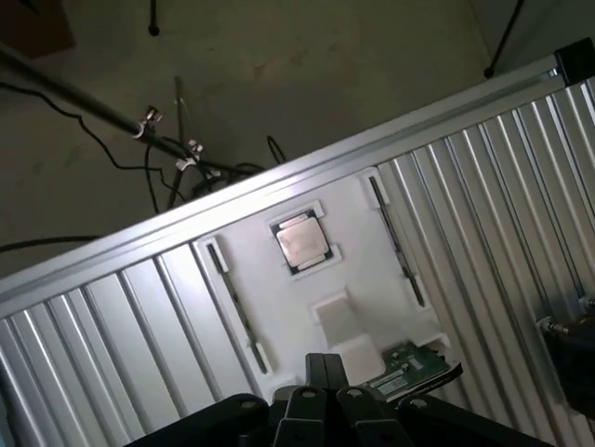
Q: In this photo, does point 387,366 lie less than 6 inches from the point the shot was taken from?
A: no
Q: What's the camera depth reading for point 199,370? Give it in inches.
A: Point 199,370 sits 14.9 inches from the camera.
Q: i need the depth for point 370,168
Give it in inches.
A: The camera is separated from point 370,168 by 14.6 inches.
Q: Would point 136,59 be more than 100 inches from the camera in this shot?
A: no
Q: Let me check the distance from point 452,42 to point 355,311. Give it in inches.
A: The estimated distance from point 355,311 to point 452,42 is 48.2 inches.
